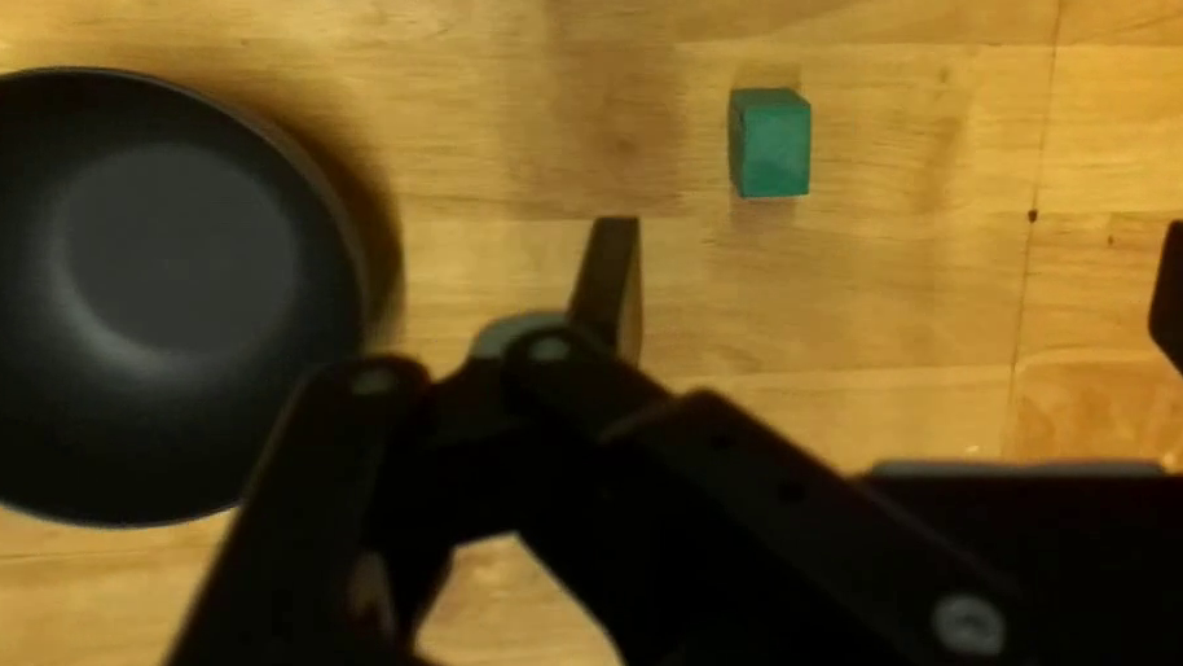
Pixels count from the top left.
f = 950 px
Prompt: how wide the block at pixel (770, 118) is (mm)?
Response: 34 millimetres

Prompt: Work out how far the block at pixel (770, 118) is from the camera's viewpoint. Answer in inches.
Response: 14.8 inches

